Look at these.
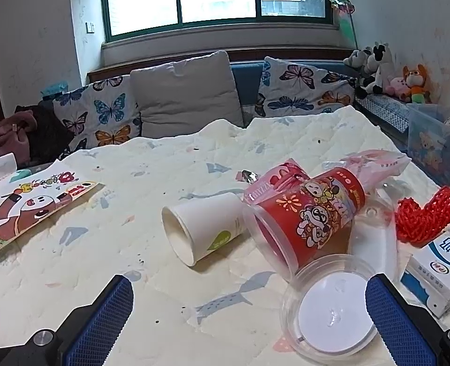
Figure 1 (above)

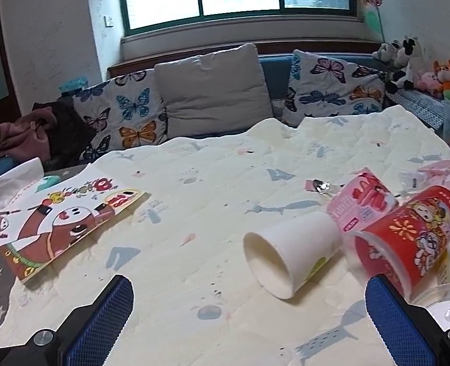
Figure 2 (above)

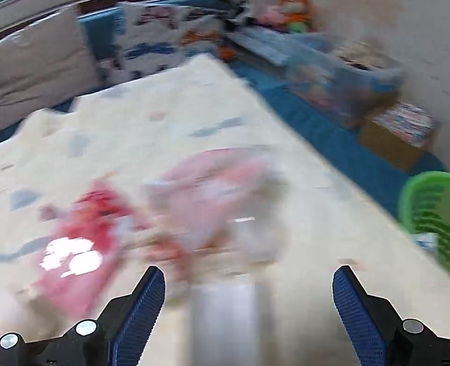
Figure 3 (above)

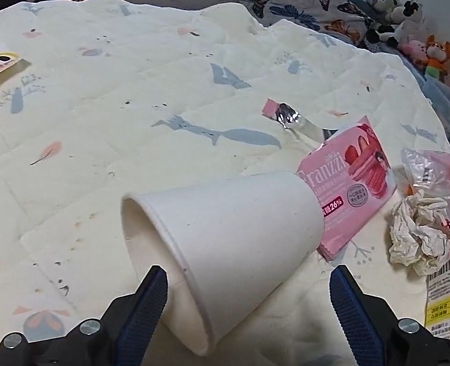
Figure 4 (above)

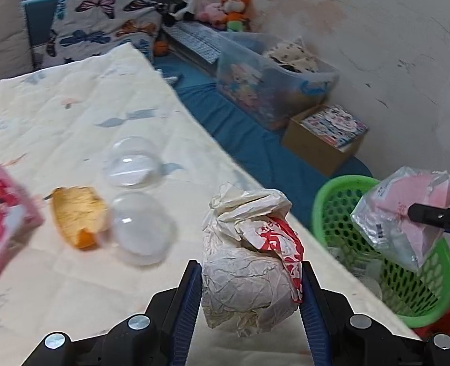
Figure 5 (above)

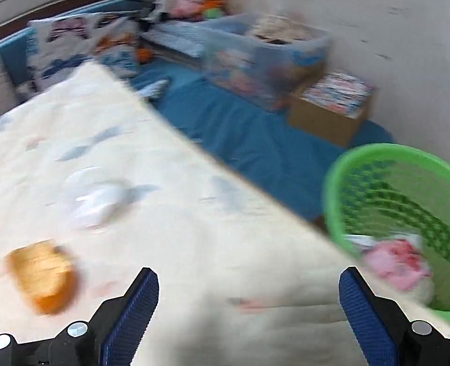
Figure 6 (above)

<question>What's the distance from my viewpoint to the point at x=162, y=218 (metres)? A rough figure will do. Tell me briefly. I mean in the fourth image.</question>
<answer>Roughly 0.1 meters.</answer>
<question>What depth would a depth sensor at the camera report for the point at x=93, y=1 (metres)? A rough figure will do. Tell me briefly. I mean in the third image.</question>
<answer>Around 1.4 meters.</answer>
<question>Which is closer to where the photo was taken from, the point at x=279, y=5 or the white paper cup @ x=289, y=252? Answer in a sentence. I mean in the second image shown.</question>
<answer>The white paper cup @ x=289, y=252 sits closer.</answer>
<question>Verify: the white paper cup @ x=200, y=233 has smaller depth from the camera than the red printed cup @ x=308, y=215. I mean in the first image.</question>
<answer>nope</answer>
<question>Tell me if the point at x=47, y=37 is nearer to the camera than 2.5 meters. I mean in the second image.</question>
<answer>yep</answer>
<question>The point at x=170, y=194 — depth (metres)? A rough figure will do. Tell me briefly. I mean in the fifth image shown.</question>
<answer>Looks like 0.3 meters.</answer>
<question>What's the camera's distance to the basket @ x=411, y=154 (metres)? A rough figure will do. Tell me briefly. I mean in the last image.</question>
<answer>Roughly 0.4 meters from the viewpoint.</answer>
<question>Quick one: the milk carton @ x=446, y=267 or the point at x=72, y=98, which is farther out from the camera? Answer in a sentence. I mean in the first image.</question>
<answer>The point at x=72, y=98 is further.</answer>
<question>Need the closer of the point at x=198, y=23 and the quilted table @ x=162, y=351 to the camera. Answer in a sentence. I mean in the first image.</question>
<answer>The quilted table @ x=162, y=351 sits closer.</answer>
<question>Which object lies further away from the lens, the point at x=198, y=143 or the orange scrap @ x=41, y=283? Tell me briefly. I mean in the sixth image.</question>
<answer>The point at x=198, y=143.</answer>
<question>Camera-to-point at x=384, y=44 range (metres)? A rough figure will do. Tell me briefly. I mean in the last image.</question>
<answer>Around 0.8 meters.</answer>
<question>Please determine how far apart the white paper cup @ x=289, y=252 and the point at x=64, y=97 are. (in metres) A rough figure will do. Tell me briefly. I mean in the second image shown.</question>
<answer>roughly 1.9 meters</answer>
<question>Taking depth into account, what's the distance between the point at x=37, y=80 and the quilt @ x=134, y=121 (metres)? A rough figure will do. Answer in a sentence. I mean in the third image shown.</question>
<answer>That's roughly 1.1 meters.</answer>
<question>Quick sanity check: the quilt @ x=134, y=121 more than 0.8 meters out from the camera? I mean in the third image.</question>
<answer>nope</answer>
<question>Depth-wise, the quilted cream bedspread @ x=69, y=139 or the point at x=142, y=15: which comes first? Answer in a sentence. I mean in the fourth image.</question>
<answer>Pretty sure it's the quilted cream bedspread @ x=69, y=139.</answer>
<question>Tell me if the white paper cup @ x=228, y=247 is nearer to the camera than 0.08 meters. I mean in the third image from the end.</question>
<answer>nope</answer>
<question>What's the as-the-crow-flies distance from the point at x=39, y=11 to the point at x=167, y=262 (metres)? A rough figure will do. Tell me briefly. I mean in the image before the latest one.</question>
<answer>Straight line: 1.5 meters.</answer>
